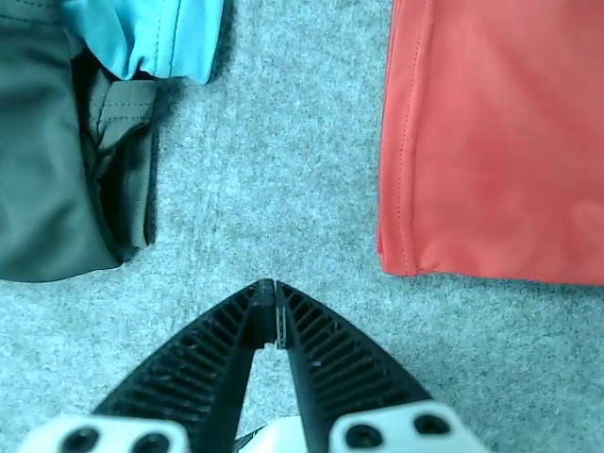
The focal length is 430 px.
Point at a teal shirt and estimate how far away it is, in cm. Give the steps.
Pixel: (151, 33)
Endpoints: (85, 41), (216, 41)
Size in pixels = 216 - 85 = 131 px
Real size: about 5.6 cm
Depth = focal length * real size / size in pixels = 430 * 5.6 / 131 = 18.4 cm
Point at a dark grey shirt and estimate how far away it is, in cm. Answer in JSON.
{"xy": [47, 161], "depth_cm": 18.5}
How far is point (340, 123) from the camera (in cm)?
21.3
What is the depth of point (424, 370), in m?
0.22
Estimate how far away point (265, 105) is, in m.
0.21
